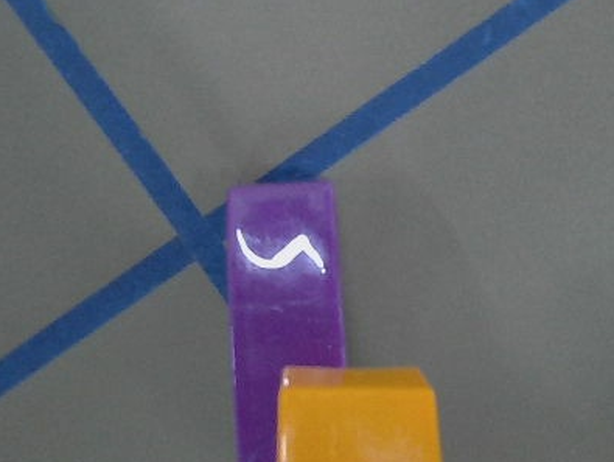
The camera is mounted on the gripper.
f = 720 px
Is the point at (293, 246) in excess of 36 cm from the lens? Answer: Nope.
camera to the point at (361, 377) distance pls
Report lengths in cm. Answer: 15.3 cm.
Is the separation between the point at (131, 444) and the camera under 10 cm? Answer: Nope.
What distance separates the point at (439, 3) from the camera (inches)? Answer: 8.5 in.
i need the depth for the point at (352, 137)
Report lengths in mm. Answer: 222 mm.
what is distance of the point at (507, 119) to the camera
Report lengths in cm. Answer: 22.1 cm.
